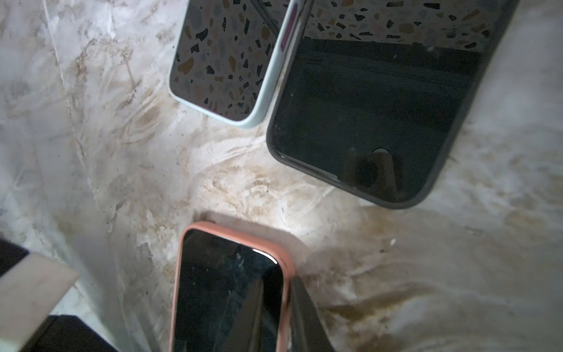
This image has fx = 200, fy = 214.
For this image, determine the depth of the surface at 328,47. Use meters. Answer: Close to 0.088 m.
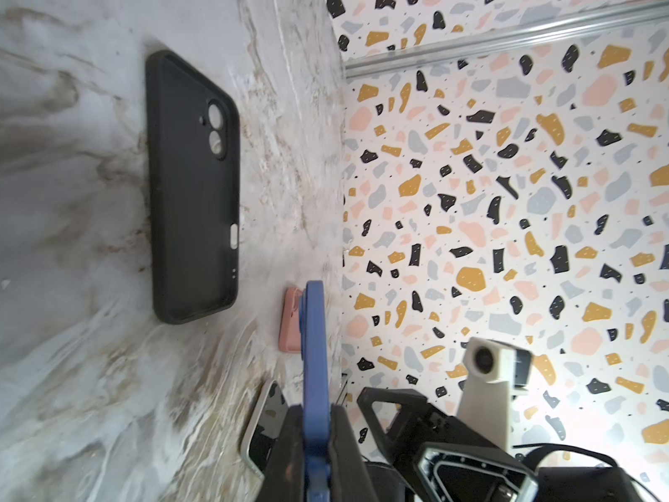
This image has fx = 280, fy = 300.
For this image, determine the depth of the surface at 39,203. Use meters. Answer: Close to 0.107 m.
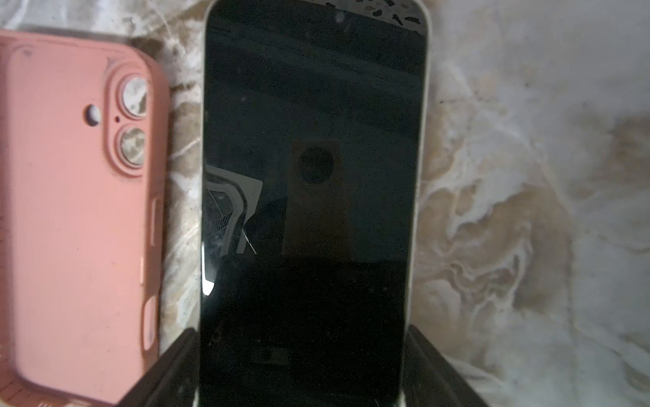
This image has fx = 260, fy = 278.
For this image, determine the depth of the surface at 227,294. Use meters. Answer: Close to 0.091 m.
